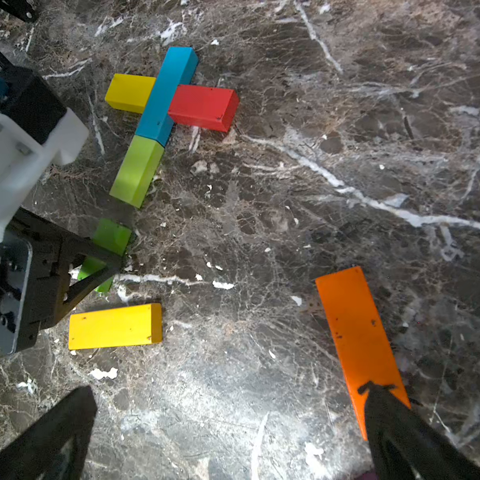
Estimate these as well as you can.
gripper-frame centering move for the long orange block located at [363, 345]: right by 8.1 cm / down by 3.3 cm
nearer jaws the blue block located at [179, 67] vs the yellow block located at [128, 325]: the yellow block
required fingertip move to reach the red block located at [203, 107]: left by 2.1 cm / up by 8.4 cm / forward by 20.1 cm
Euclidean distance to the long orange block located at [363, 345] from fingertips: 10.4 cm
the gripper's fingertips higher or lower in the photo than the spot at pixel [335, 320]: lower
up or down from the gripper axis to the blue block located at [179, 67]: up
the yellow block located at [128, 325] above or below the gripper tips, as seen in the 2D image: above
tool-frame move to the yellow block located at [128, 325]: left by 8.1 cm / down by 6.6 cm / forward by 10.9 cm
